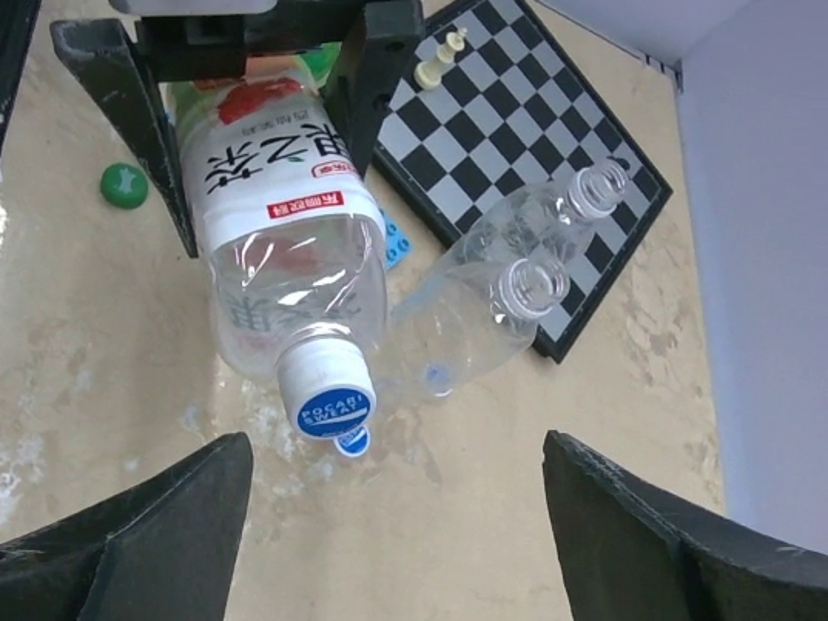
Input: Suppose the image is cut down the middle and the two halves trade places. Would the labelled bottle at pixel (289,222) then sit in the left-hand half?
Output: No.
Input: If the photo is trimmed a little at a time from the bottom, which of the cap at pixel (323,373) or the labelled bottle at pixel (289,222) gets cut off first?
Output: The cap.
